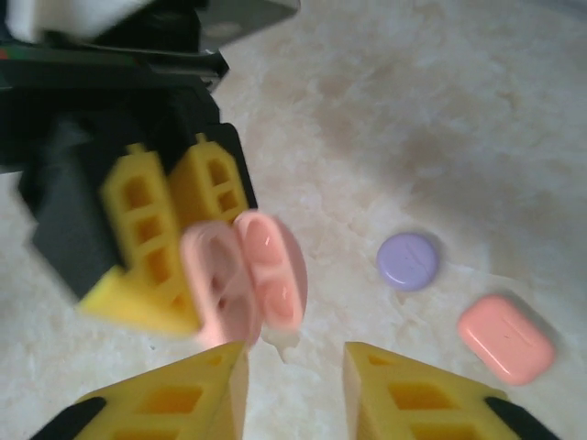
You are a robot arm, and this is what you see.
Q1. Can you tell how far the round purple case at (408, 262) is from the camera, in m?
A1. Around 0.29 m.

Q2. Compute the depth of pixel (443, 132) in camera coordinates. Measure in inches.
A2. Its depth is about 14 in.

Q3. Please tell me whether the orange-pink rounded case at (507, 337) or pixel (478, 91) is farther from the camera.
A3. My answer is pixel (478, 91).

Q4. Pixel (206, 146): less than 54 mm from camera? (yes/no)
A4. no

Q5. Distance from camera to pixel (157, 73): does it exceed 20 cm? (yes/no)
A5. no

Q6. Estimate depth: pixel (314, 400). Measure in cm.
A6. That's 29 cm.

